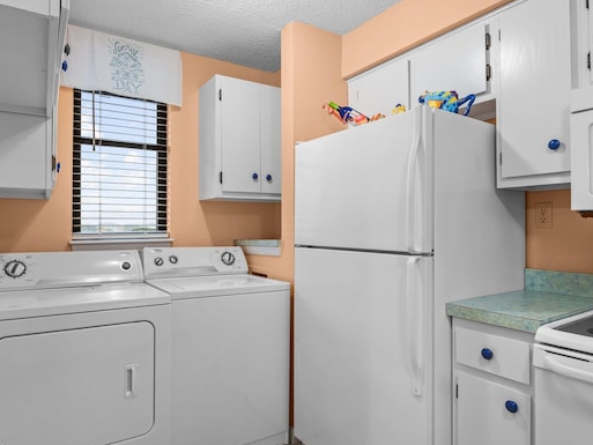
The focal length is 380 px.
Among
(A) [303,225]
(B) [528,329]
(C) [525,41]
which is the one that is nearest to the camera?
(B) [528,329]

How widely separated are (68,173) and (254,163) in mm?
1260

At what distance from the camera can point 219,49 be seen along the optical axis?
9.45 feet

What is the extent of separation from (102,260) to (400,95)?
2.04m

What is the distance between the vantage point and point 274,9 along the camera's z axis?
7.69 ft

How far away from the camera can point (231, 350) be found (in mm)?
2058

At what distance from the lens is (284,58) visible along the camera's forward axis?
2.51 m

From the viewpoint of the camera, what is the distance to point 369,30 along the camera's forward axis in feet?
8.16

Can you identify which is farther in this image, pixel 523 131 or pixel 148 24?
pixel 148 24

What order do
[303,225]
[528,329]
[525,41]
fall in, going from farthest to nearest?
[303,225] → [525,41] → [528,329]

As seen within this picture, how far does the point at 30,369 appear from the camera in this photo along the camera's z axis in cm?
151

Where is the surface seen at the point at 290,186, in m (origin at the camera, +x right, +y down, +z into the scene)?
(-0.04, -0.23, 2.45)

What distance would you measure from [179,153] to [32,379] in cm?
184

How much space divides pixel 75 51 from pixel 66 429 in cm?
224

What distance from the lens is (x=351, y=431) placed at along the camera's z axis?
184 cm

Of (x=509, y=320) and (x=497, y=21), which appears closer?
(x=509, y=320)

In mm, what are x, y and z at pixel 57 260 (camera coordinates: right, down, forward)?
(-1385, 220, 2139)

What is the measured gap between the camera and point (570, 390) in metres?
1.24

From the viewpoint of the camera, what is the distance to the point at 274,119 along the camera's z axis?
2.94 meters

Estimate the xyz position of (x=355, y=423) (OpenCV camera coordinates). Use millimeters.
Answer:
(275, 950, 1829)

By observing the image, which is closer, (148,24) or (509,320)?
(509,320)

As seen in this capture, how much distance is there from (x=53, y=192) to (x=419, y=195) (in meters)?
2.22

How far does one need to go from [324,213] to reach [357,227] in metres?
0.26
